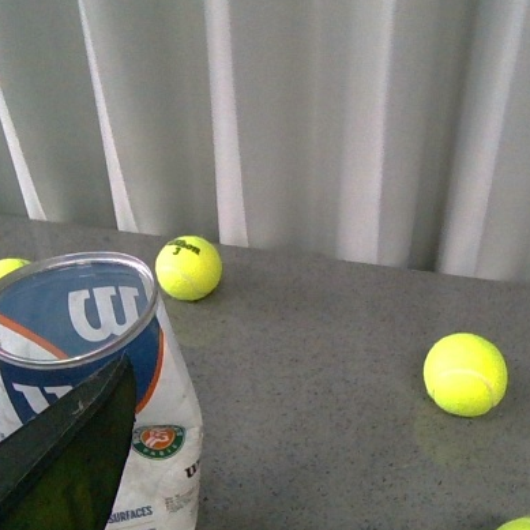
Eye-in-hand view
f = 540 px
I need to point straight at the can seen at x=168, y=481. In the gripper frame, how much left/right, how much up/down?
Left by 3.0 in / down by 6.1 in
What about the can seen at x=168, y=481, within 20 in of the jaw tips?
Yep
